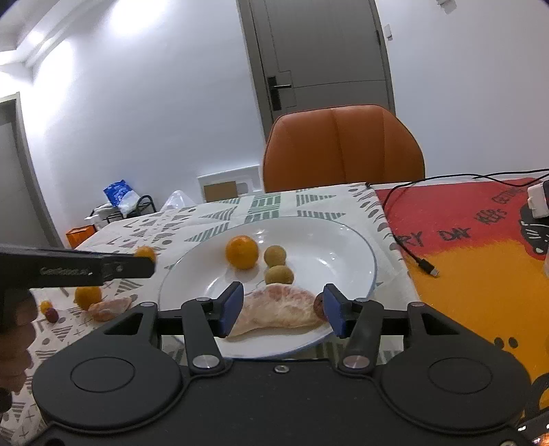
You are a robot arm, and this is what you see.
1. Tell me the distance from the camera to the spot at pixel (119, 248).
The camera is 0.43 m from the spot at pixel (119, 248).
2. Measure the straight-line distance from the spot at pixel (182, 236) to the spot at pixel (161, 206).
1.70 m
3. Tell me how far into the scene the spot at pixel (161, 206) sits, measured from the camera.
About 1.90 m from the camera.
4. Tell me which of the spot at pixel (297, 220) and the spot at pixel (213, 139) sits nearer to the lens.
Looks like the spot at pixel (297, 220).
